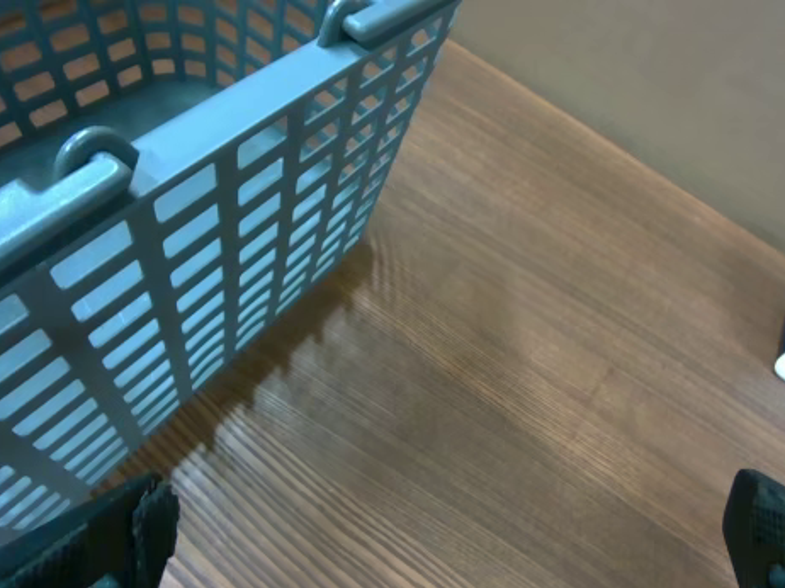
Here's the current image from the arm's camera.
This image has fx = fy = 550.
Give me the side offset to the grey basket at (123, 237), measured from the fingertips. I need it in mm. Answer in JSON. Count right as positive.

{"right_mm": -103}

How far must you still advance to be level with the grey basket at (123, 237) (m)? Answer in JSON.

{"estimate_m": 0.095}

